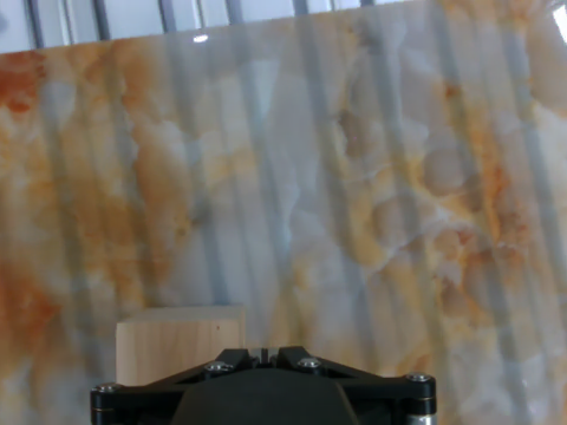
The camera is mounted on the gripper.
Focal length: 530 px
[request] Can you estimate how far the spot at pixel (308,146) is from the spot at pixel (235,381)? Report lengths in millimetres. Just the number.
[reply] 215
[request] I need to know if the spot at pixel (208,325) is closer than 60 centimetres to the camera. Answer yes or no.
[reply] yes
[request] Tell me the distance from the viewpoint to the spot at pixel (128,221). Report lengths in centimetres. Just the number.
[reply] 31.6
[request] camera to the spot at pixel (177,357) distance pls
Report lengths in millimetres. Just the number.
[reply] 235
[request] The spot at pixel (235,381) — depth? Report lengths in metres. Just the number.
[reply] 0.125
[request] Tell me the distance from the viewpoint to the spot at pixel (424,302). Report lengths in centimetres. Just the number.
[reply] 32.0
